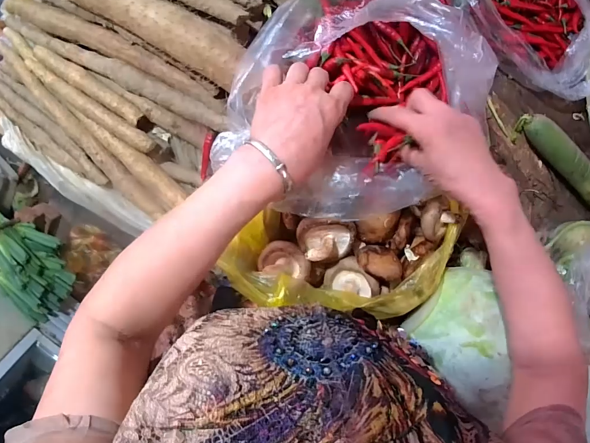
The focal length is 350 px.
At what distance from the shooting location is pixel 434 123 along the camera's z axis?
30.3 cm

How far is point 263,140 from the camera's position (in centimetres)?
29.3

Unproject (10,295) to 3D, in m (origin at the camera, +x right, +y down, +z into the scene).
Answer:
(-1.028, 0.248, 0.947)

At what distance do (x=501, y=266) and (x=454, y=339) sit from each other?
0.123 m

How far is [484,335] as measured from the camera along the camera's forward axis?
13.82 inches

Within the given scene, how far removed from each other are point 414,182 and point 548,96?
12.87 inches

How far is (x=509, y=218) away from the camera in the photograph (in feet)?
0.899

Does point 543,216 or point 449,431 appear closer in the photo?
point 449,431

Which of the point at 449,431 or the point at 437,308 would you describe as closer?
the point at 449,431

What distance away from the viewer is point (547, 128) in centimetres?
39.7

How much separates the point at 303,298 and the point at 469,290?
20.3 centimetres

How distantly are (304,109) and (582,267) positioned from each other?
413 millimetres

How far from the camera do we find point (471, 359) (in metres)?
0.358

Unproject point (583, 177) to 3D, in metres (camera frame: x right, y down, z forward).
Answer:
(0.430, -0.074, 0.394)

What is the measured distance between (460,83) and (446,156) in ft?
0.325

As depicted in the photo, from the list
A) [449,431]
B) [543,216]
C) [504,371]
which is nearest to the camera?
[449,431]

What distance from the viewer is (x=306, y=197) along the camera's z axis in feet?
1.161

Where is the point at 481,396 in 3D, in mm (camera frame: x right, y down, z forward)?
(242, 221, 368)

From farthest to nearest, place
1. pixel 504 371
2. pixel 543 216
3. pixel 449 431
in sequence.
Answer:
pixel 543 216 > pixel 504 371 > pixel 449 431

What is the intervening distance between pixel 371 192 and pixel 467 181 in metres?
0.107

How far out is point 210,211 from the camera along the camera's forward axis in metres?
0.279

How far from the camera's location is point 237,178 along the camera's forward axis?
0.937 feet
